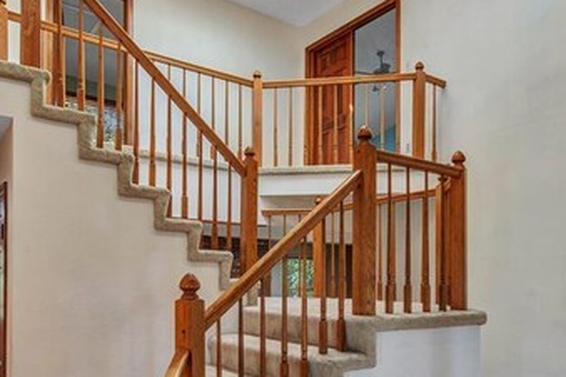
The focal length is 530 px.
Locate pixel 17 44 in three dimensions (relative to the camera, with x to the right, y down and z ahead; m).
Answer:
(-2.50, -1.36, 5.00)

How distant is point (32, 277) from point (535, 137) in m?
3.74

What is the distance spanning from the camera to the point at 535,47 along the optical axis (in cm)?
433

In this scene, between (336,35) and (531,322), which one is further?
(336,35)

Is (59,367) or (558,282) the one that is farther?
(558,282)

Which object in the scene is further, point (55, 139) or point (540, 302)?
point (540, 302)

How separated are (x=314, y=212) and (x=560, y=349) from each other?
262 cm

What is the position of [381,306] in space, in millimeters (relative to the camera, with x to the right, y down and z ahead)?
(601, 721, 3240)

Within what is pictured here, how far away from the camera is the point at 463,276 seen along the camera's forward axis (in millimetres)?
3069

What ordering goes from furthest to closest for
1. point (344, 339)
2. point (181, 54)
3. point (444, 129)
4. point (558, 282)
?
point (181, 54)
point (444, 129)
point (558, 282)
point (344, 339)

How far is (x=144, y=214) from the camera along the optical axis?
3.18 m

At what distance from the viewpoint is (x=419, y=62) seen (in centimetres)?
515

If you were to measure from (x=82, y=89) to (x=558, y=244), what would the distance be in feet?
11.6

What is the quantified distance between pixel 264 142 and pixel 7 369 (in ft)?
14.7

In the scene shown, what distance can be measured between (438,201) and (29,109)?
2306 millimetres

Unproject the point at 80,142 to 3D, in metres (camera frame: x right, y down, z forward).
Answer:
(-1.12, -0.25, 2.94)

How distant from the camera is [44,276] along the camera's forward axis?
9.05 feet

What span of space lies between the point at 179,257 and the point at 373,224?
1.29 m

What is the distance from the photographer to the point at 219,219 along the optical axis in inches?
189

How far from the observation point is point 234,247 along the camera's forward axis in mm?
6226

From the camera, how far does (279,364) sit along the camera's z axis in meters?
2.67

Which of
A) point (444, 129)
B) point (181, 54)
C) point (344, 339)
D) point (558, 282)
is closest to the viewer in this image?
point (344, 339)

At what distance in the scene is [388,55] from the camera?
6.34 meters
